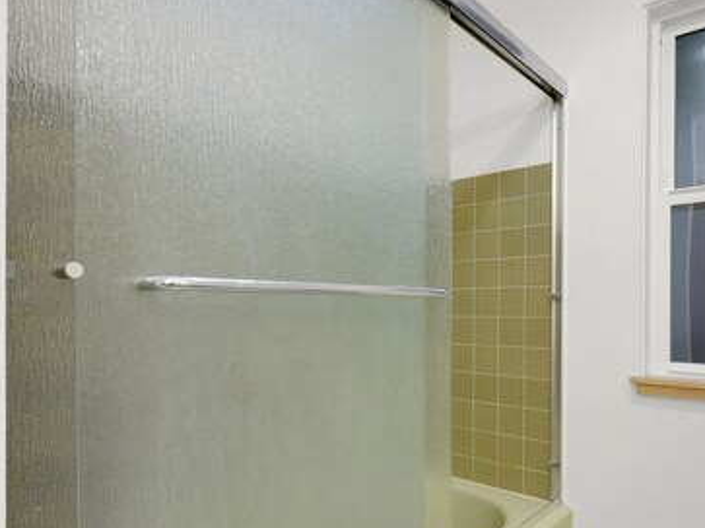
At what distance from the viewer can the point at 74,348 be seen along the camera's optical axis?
2.24ft

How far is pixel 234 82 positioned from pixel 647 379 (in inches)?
57.3

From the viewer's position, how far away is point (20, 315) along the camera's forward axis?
2.13ft

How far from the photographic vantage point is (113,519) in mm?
693

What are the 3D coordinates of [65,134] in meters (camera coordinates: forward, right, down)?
(0.70, -0.34, -0.15)

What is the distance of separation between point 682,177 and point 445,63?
0.95 metres

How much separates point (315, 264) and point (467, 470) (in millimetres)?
1494

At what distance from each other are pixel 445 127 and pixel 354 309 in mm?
550

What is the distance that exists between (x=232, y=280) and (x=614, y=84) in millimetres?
1534

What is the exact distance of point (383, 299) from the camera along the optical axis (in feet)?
3.52

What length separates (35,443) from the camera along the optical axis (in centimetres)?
64

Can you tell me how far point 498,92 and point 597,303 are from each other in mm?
1003

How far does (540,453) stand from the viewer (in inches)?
67.1

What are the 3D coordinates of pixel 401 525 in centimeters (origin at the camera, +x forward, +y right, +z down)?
(106, 12, 61)

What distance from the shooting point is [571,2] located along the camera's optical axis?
5.86 ft

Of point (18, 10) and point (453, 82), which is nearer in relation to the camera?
point (18, 10)

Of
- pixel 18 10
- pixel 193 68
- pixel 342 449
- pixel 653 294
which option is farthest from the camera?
pixel 653 294

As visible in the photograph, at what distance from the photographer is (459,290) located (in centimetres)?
211

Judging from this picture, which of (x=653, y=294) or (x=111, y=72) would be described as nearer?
(x=111, y=72)

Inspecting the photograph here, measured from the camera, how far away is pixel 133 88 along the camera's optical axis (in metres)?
0.76

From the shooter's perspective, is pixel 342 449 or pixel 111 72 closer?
pixel 111 72

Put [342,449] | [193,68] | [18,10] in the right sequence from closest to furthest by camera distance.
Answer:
[18,10]
[193,68]
[342,449]

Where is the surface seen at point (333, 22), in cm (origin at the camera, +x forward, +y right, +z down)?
(101, -2, -46)
